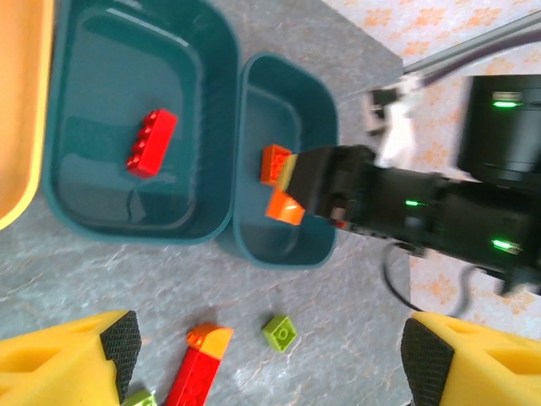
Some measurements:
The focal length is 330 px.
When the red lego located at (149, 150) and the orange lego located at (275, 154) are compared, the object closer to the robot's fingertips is the red lego.
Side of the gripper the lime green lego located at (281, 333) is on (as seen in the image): right
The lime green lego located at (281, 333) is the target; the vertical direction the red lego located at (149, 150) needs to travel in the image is down.
